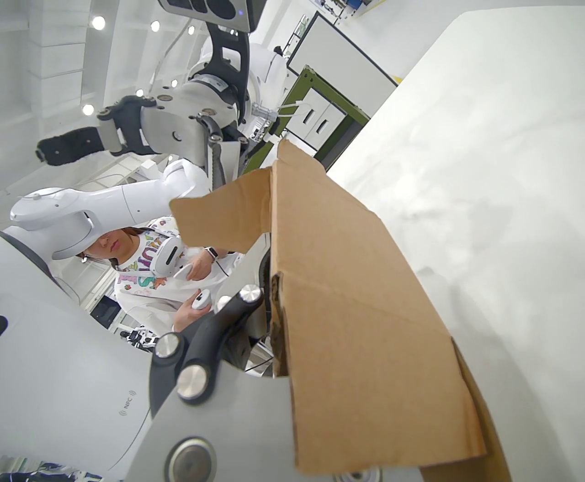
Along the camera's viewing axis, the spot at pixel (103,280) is 378.5 centimetres out.
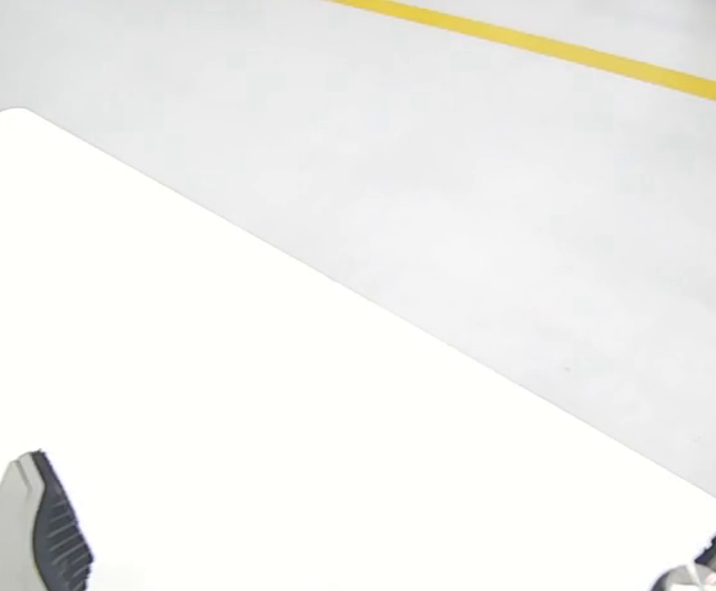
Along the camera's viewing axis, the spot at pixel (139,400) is 40.4 centimetres out.
